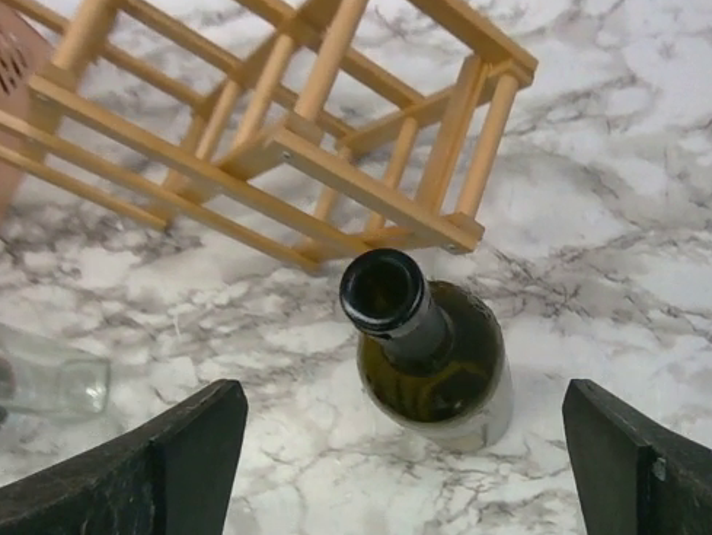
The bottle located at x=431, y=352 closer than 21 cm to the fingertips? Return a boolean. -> True
